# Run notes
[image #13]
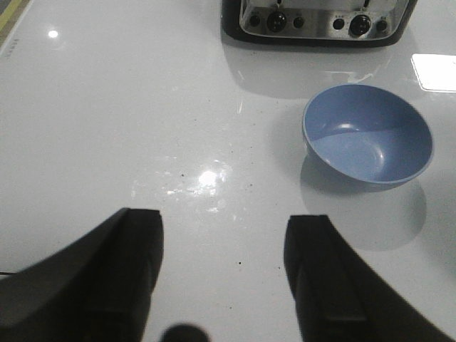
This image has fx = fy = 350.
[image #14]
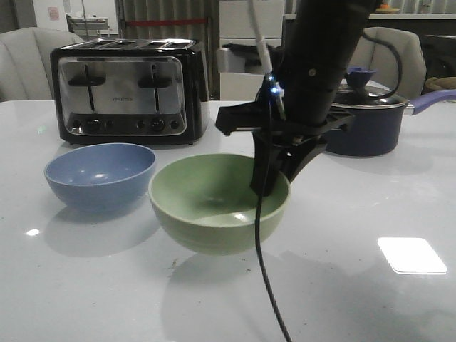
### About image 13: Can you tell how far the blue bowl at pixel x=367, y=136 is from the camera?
~0.423 meters

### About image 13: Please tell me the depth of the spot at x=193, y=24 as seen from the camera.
~0.551 meters

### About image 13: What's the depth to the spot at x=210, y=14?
~0.566 meters

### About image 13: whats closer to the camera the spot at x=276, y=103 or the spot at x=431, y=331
the spot at x=431, y=331

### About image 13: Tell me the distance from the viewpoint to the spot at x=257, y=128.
~0.435 meters

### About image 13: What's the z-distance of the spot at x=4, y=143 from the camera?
~0.410 meters

